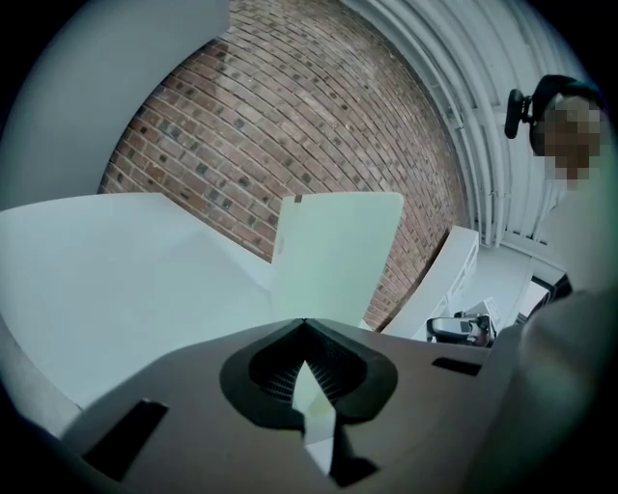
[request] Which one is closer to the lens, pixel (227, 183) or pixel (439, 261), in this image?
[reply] Pixel (227, 183) is in front.
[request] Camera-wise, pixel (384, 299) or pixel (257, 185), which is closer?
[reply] Pixel (257, 185) is closer.
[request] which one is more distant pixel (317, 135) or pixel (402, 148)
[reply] Farther: pixel (402, 148)
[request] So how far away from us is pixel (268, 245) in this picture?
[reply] Looks like 0.643 m.
